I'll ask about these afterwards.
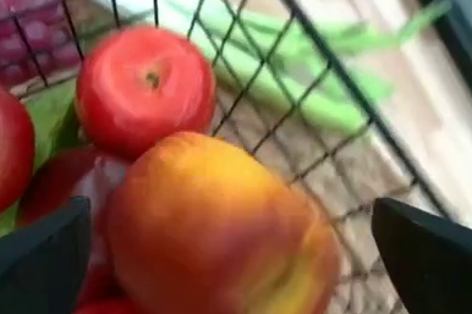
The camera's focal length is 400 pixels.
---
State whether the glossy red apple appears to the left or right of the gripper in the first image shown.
left
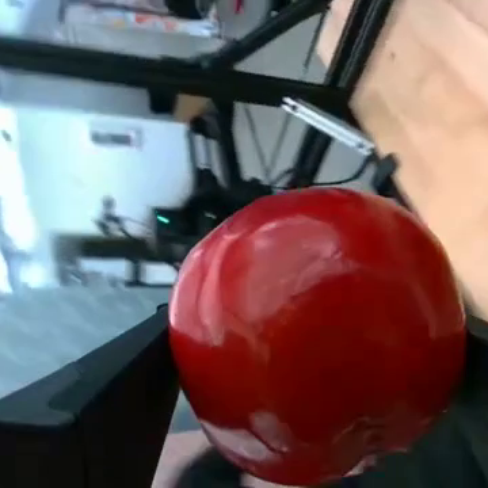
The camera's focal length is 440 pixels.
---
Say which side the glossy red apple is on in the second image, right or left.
right
